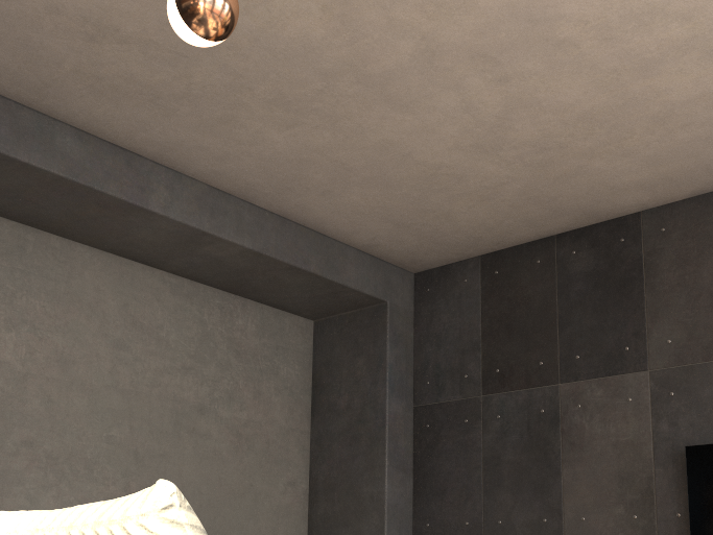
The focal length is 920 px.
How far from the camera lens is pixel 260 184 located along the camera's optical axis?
559 centimetres

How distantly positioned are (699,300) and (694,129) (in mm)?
1059

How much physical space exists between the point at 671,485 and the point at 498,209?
1951mm

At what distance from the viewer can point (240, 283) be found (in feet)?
20.8

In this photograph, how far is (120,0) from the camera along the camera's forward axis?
3965 millimetres

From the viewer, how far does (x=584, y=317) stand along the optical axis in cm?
595

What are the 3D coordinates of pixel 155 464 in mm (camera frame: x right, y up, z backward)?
(-1280, -1245, -5700)

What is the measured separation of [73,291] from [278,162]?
1487 mm

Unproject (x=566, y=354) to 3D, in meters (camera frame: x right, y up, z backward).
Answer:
(1.34, -0.56, -5.95)

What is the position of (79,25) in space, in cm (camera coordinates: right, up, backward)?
(-120, 104, -413)

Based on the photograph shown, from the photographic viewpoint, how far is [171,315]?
6092 millimetres

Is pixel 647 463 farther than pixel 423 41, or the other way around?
pixel 647 463

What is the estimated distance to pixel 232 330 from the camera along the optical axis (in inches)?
255

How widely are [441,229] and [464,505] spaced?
1848 millimetres

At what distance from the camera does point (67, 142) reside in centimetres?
489

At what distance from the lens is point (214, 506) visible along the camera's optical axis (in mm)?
5982

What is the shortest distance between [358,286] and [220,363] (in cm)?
110

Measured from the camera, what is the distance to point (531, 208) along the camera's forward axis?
231 inches

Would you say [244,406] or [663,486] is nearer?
[663,486]

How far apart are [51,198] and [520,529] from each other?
348 cm

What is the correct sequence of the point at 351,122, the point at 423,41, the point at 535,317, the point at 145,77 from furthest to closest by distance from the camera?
1. the point at 535,317
2. the point at 351,122
3. the point at 145,77
4. the point at 423,41

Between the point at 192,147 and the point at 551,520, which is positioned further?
the point at 551,520

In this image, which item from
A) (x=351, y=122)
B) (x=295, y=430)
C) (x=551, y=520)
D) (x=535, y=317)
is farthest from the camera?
(x=295, y=430)
